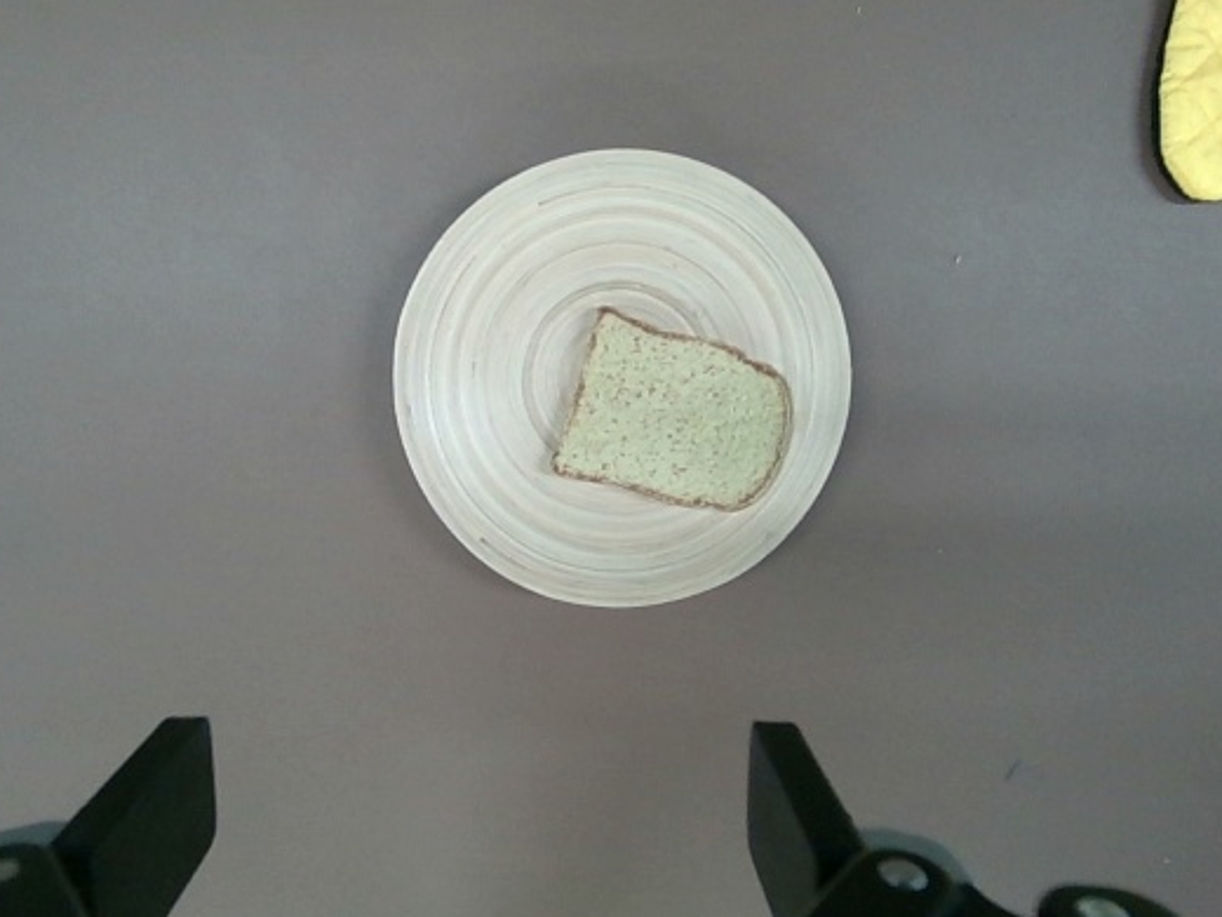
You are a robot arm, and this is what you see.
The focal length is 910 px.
- the plate located at column 649, row 233 width, estimated: 0.303 metres
- the bread located at column 680, row 419 est. width: 0.142 metres
- the plate located at column 649, row 233 distance to camera: 0.608 metres
